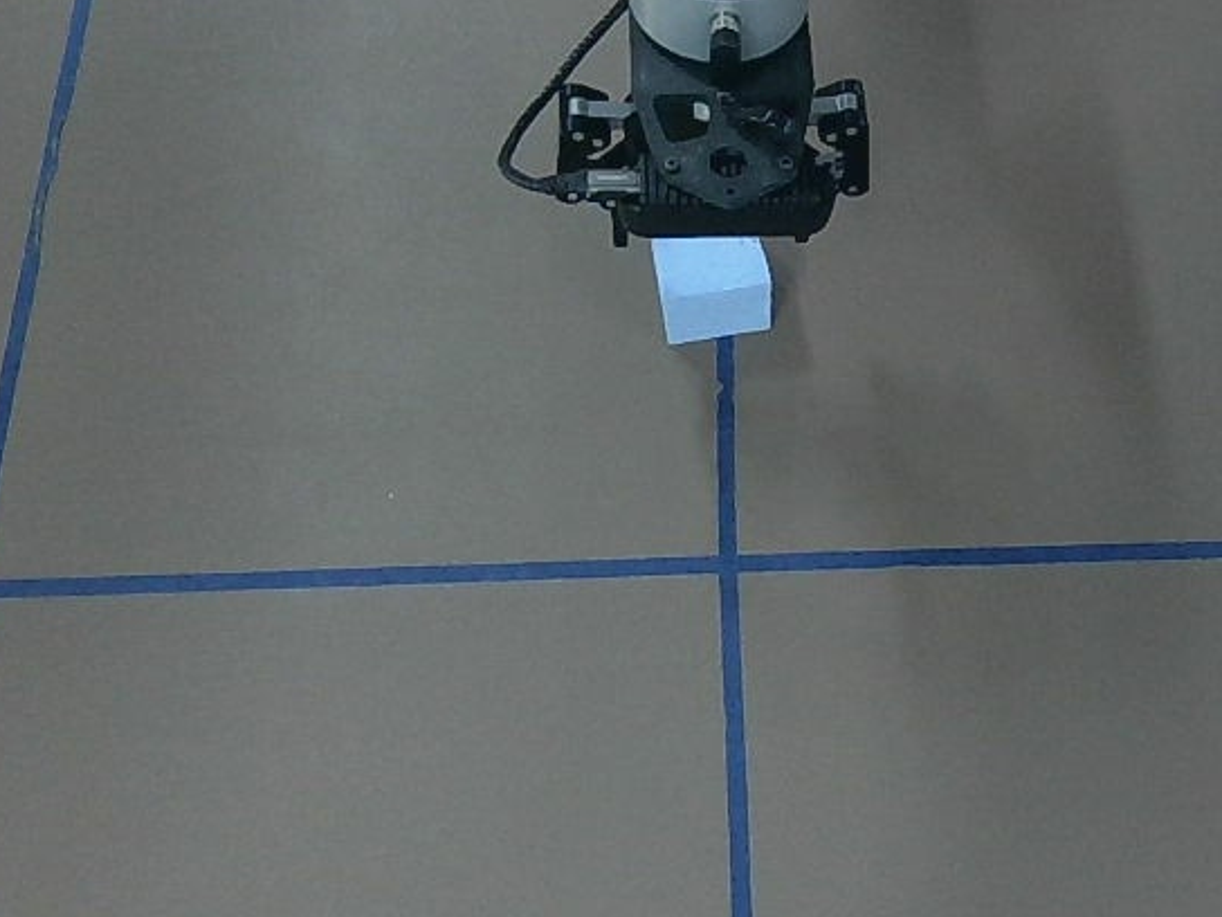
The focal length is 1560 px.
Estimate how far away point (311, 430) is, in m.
0.853
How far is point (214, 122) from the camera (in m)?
0.928
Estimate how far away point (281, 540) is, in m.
0.825
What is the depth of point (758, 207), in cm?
61.9
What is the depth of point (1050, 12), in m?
1.000
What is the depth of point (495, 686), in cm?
80.4
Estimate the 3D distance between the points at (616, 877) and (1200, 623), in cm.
33.1
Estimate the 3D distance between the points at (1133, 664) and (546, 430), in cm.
34.0
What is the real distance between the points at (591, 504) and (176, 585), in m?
0.219
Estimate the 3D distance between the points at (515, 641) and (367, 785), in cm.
10.0
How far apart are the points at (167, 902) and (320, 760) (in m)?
0.093
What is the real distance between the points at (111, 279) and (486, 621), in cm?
30.1
